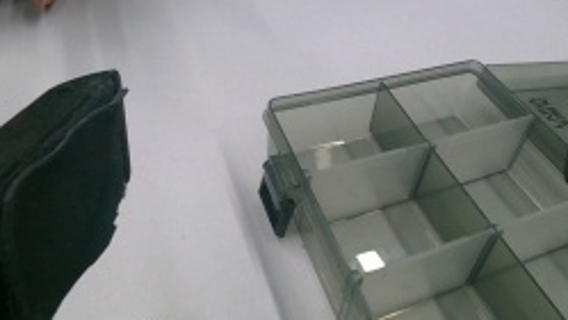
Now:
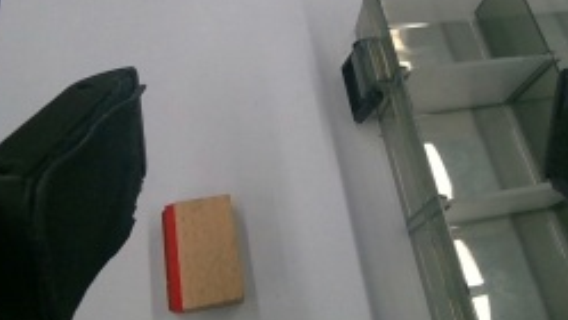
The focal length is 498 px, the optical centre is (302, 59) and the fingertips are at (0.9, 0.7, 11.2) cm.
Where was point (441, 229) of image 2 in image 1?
[362, 307]
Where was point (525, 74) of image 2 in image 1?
[414, 164]
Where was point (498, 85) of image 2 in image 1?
[396, 180]
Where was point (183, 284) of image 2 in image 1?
out of view
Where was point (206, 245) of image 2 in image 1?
out of view
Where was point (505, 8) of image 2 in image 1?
[392, 120]
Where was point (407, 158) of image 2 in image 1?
[322, 251]
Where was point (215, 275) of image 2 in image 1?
out of view
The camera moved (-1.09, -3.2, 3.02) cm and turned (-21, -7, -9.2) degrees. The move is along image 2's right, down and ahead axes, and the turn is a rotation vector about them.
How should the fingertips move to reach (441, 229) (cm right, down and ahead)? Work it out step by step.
In image 1: (362, 307)
Lens distortion: small
Without the rotation = (362, 307) rotated by (21, 7, 9.2) degrees = (392, 120)
Parallax in y = 120 − 229 = -109 px
Pixels from centre = 120 − 59 = 61 px
Depth = (focal length × move down − pixels from centre × move ahead) ÷ parallax = (498 × (-3.2) − 61 × 3.02) ÷ (-109) = (-1593.6 − 184.22) ÷ (-109) = -1777.82 ÷ (-109) = 16.3 cm
Right of the camera = (x − centre x) × depth ÷ focal length = (441 − 302) × 16.3 ÷ 498 = 4.5 cm
Down from the camera = (y − centre y) × depth ÷ focal length = (229 − 59) × 16.3 ÷ 498 = 5.6 cm
Offset = (right, down, depth) − fingertips = (4.5, 5.6, 16.3) − (0.9, 0.7, 11.2) = (3.6, 4.9, 5.1) cm
Is that point where the fingertips would close? no
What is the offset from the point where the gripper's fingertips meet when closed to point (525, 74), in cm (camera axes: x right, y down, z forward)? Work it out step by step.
In image 1: (414, 164)
Lens distortion: small
Without the rotation = (414, 164) rotated by (21, 7, 9.2) degrees = (474, 2)
Parallax in y = 2 − 74 = -72 px
Pixels from centre = 2 − 59 = -57 px
Depth = (focal length × move down − pixels from centre × move ahead) ÷ parallax = (498 × (-3.2) − (-57) × 3.02) ÷ (-72) = (-1593.6 − (-172.14)) ÷ (-72) = -1421.46 ÷ (-72) = 19.7 cm
Right of the camera = (x − centre x) × depth ÷ focal length = (525 − 302) × 19.7 ÷ 498 = 8.8 cm
Down from the camera = (y − centre y) × depth ÷ focal length = (74 − 59) × 19.7 ÷ 498 = 0.6 cm
Offset = (right, down, depth) − fingertips = (8.8, 0.6, 19.7) − (0.9, 0.7, 11.2) = (7.9, -0.1, 8.5) cm
Is that point where the fingertips would close? no
